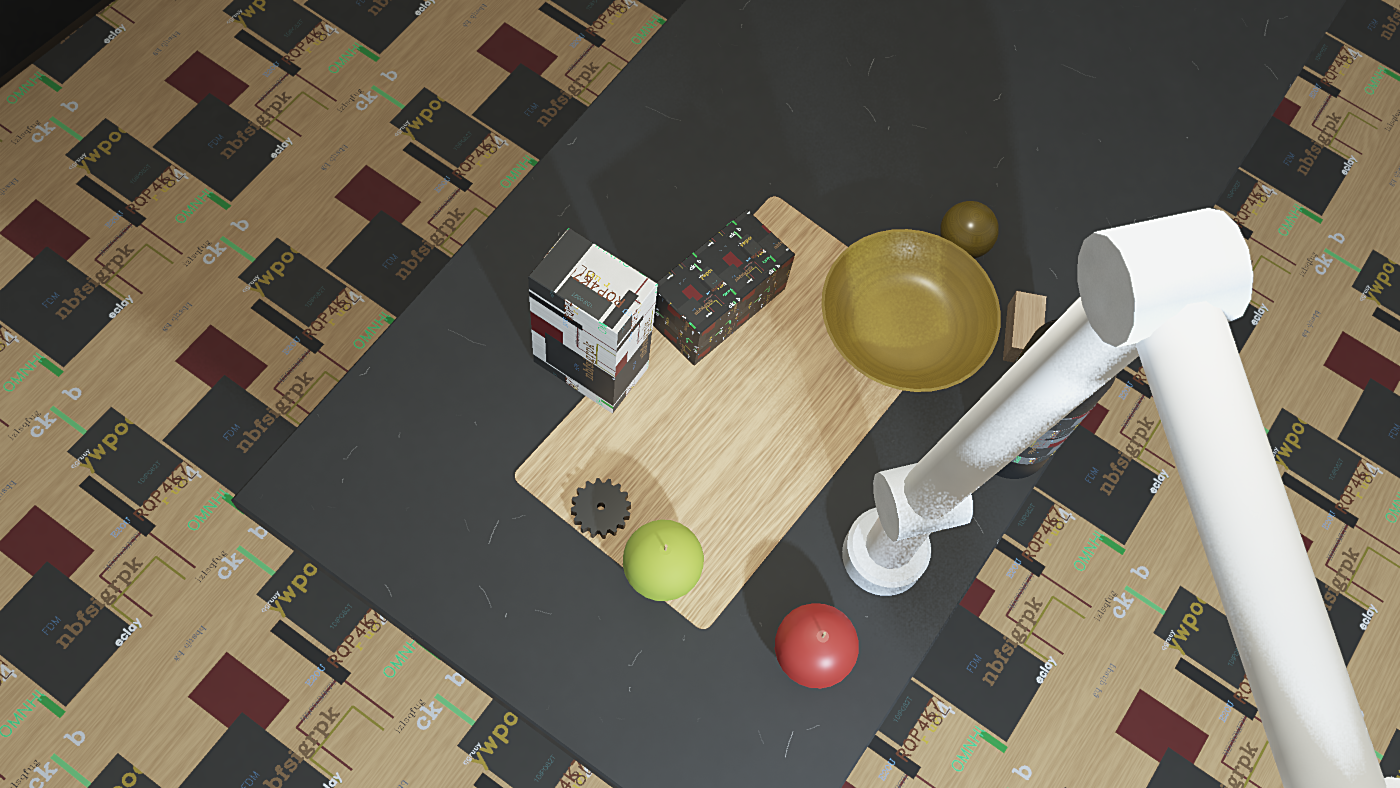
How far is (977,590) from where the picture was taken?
6.361ft

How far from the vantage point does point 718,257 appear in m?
1.314

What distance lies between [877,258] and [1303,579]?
76.4 cm

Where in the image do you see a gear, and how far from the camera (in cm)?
[596,516], 127.0 cm

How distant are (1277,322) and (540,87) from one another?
1.175 meters

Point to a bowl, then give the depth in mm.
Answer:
[911, 310], 1386 mm

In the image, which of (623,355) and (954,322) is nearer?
(623,355)

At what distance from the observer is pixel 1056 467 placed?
202.0 cm

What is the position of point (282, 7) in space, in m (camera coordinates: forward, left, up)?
(2.222, 0.651, 0.603)

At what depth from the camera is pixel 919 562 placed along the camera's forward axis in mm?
1255

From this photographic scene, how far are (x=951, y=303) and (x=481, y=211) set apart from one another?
3.066ft

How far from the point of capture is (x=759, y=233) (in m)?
1.328

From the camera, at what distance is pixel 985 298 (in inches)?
53.94

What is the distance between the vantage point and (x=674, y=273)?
4.279 ft

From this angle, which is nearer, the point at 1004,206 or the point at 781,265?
the point at 781,265

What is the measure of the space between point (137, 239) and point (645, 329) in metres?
1.117

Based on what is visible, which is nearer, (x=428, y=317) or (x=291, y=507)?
(x=291, y=507)

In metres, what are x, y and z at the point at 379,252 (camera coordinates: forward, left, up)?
(2.068, 0.465, 0.205)

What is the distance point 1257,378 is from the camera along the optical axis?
2.102m
